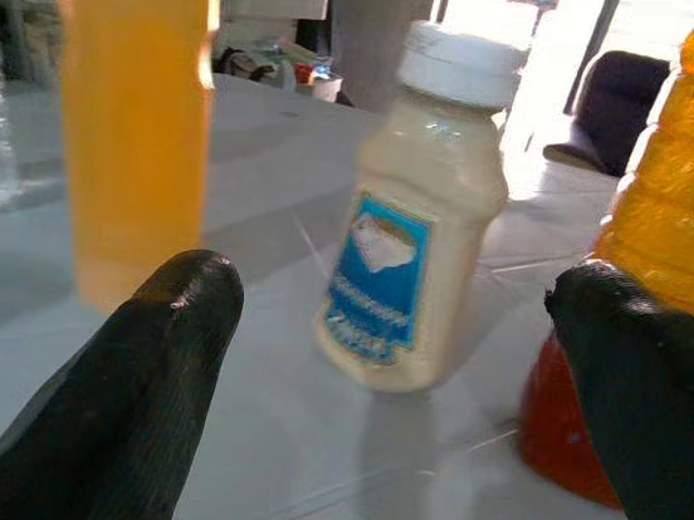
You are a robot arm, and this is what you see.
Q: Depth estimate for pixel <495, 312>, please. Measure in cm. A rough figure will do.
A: 27
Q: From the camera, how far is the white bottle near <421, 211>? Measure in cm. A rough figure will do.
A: 16
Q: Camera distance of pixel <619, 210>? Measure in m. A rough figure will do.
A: 0.16
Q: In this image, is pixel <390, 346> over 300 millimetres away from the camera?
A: No.
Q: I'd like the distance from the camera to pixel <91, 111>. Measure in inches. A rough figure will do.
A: 7
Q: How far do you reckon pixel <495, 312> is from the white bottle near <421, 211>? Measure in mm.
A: 128
